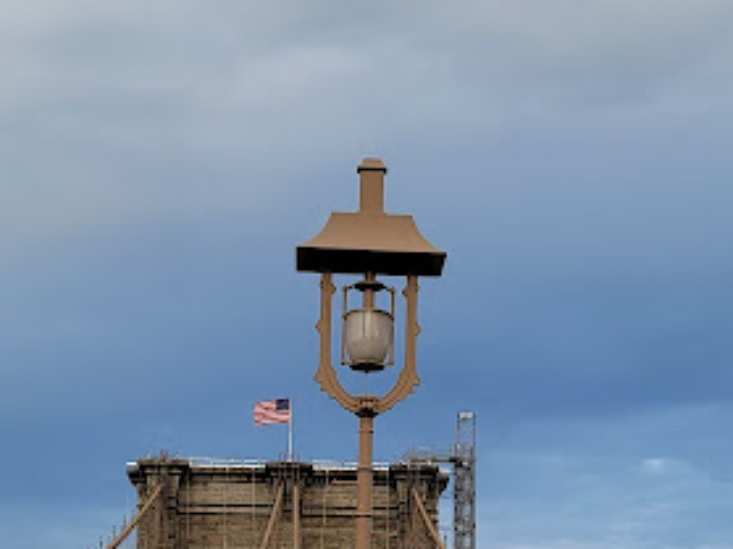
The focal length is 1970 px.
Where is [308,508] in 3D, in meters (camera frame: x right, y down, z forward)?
(-2.10, 8.51, 71.87)

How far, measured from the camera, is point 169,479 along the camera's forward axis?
71.9 meters

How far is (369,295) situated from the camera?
16975 mm

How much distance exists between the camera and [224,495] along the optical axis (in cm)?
7214

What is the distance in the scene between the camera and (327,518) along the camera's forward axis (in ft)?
236

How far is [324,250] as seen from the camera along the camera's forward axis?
16.8 m

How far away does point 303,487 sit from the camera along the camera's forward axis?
71924mm

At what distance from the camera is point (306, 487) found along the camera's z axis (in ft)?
236

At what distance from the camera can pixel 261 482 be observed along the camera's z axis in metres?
72.1

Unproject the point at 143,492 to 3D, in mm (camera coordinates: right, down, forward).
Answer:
(-8193, 7999, 72480)

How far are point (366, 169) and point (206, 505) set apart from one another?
5598 cm

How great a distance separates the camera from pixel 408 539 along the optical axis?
2795 inches

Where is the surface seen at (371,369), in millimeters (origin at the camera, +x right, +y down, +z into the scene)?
(45, 805, 16783)

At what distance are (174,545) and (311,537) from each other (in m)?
4.93
